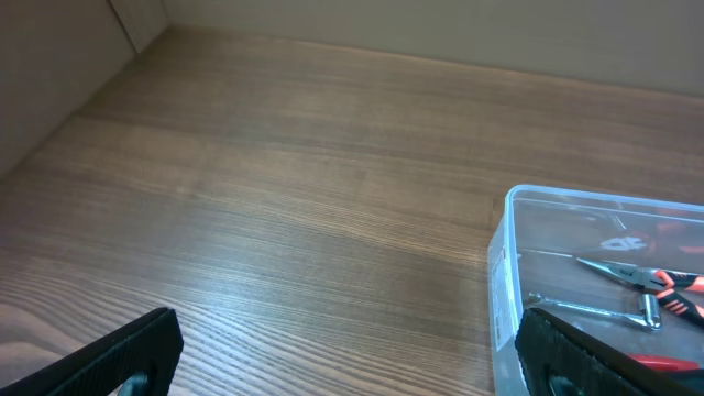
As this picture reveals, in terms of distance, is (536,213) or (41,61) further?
(41,61)

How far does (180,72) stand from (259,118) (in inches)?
7.81

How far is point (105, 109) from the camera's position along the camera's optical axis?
55.6 cm

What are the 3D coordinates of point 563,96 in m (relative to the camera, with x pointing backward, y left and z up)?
(-0.555, -0.332, 0.161)

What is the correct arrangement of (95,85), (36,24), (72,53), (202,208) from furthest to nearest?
(95,85) > (72,53) > (36,24) > (202,208)

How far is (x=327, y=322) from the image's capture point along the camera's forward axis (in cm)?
35.6

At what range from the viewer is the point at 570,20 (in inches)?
20.54

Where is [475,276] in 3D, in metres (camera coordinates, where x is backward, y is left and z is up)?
(-0.382, -0.132, -0.083)

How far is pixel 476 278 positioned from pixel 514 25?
1.339 feet

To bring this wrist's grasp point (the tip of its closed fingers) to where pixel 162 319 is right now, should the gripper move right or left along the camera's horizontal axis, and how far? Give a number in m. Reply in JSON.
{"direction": "left", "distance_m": 0.045}

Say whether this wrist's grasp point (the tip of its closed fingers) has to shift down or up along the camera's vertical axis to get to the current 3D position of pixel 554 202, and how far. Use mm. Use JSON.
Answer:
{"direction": "up", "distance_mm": 30}

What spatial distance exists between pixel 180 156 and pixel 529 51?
22.08 inches

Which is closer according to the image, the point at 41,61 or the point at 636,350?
the point at 636,350

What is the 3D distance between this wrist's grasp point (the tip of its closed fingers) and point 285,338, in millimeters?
280

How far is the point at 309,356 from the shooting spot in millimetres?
337

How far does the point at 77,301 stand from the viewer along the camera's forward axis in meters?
0.373

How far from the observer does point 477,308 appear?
0.362 meters

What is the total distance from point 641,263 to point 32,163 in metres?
0.781

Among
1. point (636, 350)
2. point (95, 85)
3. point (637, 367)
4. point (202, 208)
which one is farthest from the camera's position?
point (95, 85)

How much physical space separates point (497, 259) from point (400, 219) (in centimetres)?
12.3

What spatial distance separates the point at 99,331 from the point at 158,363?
1.156 feet

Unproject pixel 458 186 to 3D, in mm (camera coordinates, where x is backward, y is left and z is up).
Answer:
(-453, -134, 16)

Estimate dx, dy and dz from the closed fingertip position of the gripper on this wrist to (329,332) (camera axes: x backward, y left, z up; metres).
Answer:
(-0.255, 0.021, -0.098)

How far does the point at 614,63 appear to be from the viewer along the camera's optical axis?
21.79 inches

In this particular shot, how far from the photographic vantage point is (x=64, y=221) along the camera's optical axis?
43.3 centimetres

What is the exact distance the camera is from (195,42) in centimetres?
66.6

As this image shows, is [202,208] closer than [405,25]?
Yes
